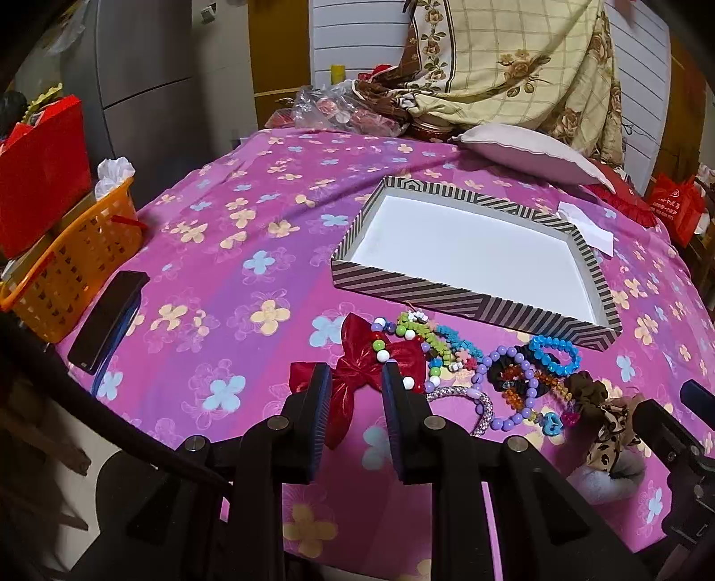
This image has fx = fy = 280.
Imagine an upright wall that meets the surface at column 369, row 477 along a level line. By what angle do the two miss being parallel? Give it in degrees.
90
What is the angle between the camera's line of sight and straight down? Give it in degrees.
44
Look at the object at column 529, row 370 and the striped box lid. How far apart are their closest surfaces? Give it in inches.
1.2
